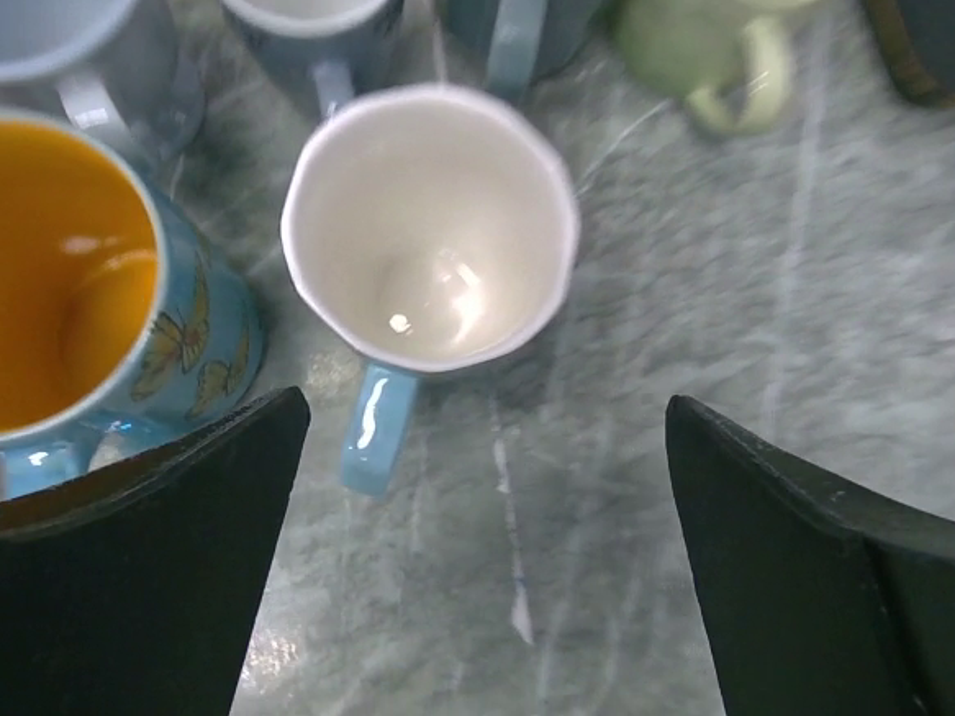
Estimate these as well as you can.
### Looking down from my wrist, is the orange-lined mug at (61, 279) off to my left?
yes

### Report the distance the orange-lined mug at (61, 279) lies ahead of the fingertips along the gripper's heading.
approx. 0.088 m

